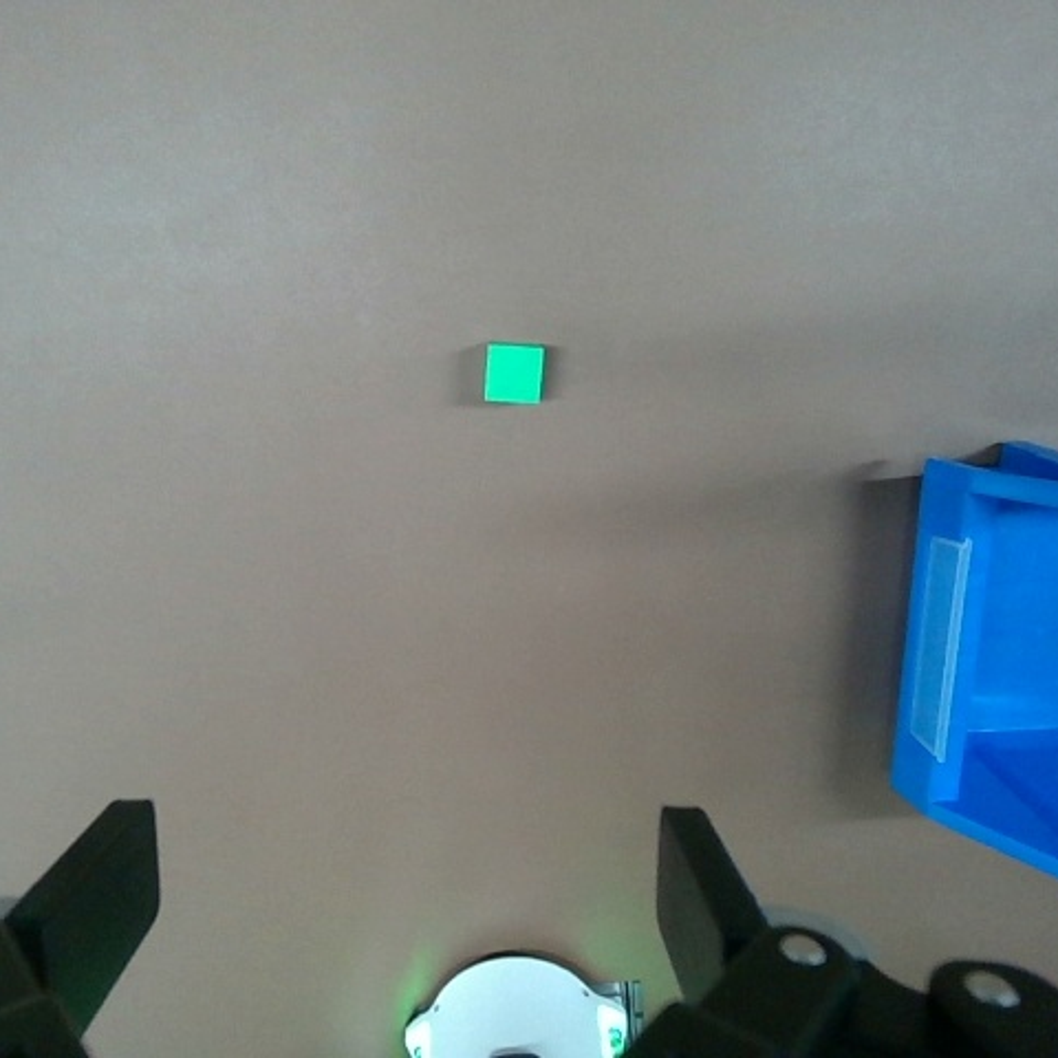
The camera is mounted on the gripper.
Should the blue bin @ (1026,750) be moved right or left so that it lands in the horizontal middle of the photo? Left.
Which horizontal direction in the frame leads the blue bin @ (1026,750) to the green cube @ (512,364)? Left.
Is the green cube @ (512,364) narrow enough to be grasped by fingers that can open only to 2 cm? No.
is the blue bin @ (1026,750) down or up from the green cube @ (512,364) in the frame Down.
